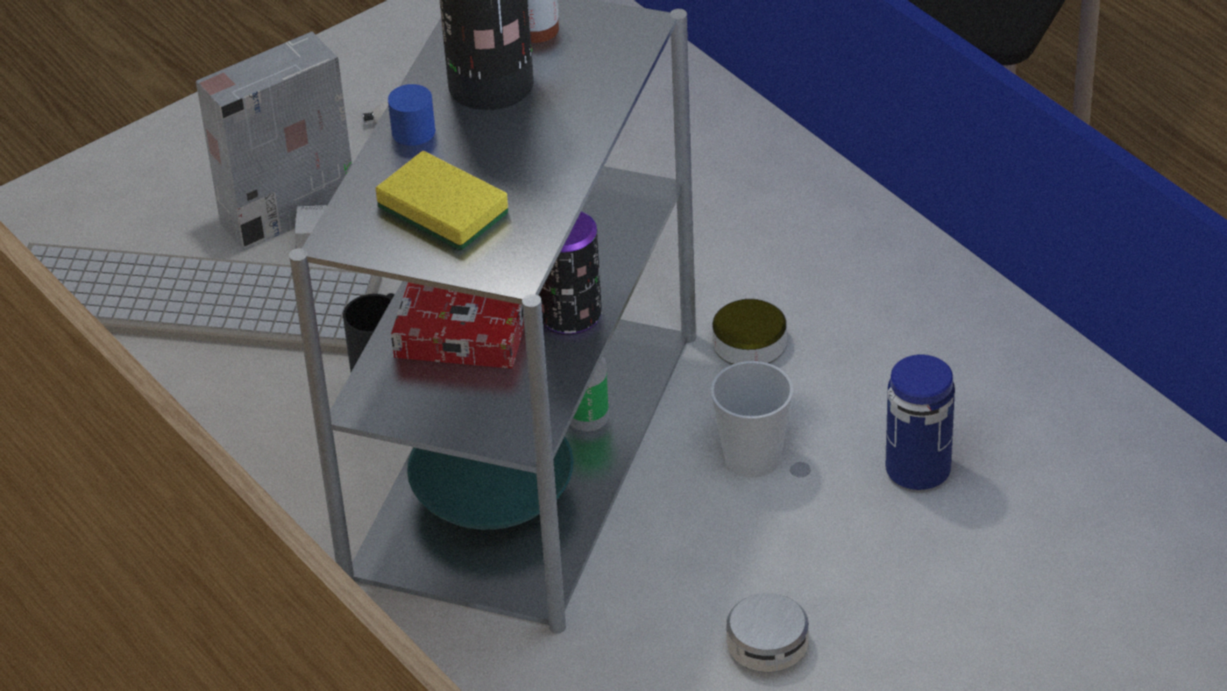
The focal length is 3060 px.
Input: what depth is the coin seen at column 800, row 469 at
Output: 336 centimetres
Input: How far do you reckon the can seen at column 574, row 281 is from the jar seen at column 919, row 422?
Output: 41 centimetres
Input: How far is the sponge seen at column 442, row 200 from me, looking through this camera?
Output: 296 centimetres
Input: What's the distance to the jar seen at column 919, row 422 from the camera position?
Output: 325 centimetres
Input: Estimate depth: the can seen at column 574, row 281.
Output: 313 centimetres
